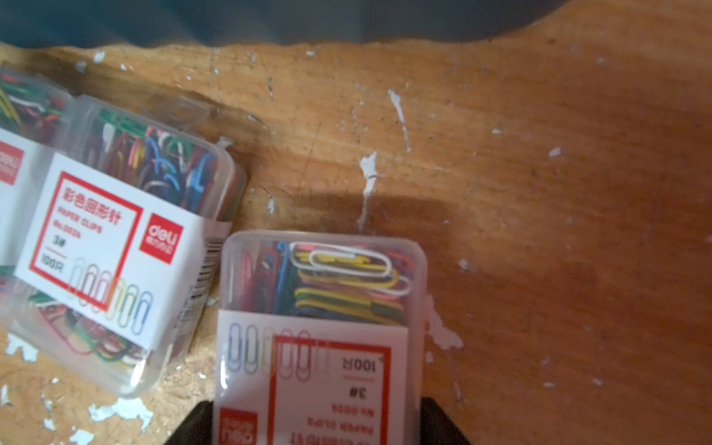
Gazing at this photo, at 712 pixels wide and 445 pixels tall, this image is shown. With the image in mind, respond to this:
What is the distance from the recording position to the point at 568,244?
0.103 meters

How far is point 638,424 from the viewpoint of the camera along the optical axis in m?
0.100

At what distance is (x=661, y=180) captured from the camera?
103 millimetres

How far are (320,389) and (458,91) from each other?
0.292 ft

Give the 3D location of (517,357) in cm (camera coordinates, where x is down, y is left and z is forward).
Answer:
(3.7, -4.6, 10.2)

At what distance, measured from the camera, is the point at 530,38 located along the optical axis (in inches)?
4.20

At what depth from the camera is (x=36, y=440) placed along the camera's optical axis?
105 mm

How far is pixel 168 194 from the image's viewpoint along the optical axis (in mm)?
86

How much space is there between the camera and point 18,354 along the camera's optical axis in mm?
108

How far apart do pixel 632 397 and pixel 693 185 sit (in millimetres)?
57

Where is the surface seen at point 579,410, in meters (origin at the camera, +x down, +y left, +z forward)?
(0.050, -0.062, 0.101)

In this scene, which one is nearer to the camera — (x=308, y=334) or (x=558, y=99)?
(x=308, y=334)

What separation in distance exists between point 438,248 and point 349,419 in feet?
0.173

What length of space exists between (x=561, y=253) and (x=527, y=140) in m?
0.032

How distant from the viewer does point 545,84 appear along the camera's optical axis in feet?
0.348

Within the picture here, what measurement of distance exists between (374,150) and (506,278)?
0.053 metres

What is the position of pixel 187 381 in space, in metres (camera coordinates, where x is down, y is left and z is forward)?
(0.051, 0.058, 0.105)

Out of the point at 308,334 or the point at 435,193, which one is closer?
the point at 308,334

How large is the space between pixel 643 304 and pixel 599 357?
1.8 cm

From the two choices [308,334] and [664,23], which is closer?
[308,334]

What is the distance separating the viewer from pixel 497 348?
102mm
